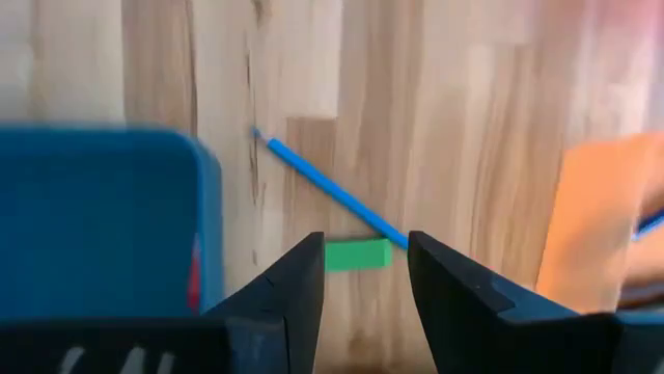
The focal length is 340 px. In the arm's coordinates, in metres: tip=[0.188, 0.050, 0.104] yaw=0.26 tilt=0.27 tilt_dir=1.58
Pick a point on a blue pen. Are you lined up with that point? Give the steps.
Blue pen: pixel (332, 192)
Where the gripper would land: (342, 198)
Gap right in the picture ≈ -0.006 m
Gap up in the picture ≈ 0.004 m
Picture right, in the arm's axes = (cos(yaw), sin(yaw)) = (cos(0.26), sin(0.26)) = (0.966, 0.257)
Picture up, in the arm's axes = (-sin(yaw), cos(yaw)) = (-0.257, 0.966)
Move = gap right × picture right + gap up × picture up = -0.006 × (0.966, 0.257) + 0.004 × (-0.257, 0.966) = (-0.007, 0.002) m
Goal = tip + move = (0.188, 0.050) + (-0.007, 0.002) = (0.181, 0.052) m
Length of the move = √((-0.007)² + 0.002²) = 0.007 m
Lined up (within 0.02 m)? 0.007 < 0.02, so yes
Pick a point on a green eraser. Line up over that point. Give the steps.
Green eraser: pixel (358, 254)
Where the gripper would land: (342, 198)
Gap right in the picture ≈ 0.012 m
Gap up in the picture ≈ -0.038 m
Picture right, in the arm's axes = (cos(yaw), sin(yaw)) = (cos(0.26), sin(0.26)) = (0.966, 0.257)
Picture up, in the arm's axes = (-sin(yaw), cos(yaw)) = (-0.257, 0.966)
Move = gap right × picture right + gap up × picture up = 0.012 × (0.966, 0.257) + (-0.038) × (-0.257, 0.966) = (0.021, -0.034) m
Goal = tip + move = (0.188, 0.050) + (0.021, -0.034) = (0.209, 0.016) m
Length of the move = √(0.021² + (-0.034)²) = 0.040 m
Lined up already (within 0.02 m)? 0.040 ≥ 0.02, so no
